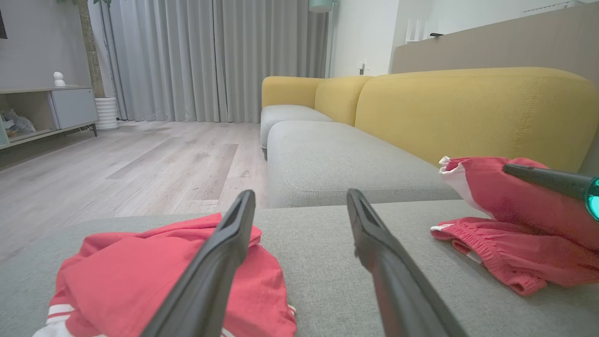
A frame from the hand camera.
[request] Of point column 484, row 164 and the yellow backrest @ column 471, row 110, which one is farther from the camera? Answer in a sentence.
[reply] Comparing point column 484, row 164 and the yellow backrest @ column 471, row 110, the more distant object is the yellow backrest @ column 471, row 110.
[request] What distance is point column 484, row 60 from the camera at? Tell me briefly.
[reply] From the lens, point column 484, row 60 is about 101.8cm away.
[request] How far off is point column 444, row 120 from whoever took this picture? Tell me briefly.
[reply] Point column 444, row 120 sits 83.5cm from the camera.
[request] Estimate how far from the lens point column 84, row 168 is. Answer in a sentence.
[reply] From where the picture was taken, point column 84, row 168 is about 151.9cm away.
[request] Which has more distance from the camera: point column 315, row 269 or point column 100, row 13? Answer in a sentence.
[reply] Of the pair point column 100, row 13 and point column 315, row 269, the one farther out is point column 100, row 13.
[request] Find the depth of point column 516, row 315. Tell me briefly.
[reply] Point column 516, row 315 appears at a camera distance of 21.0cm.
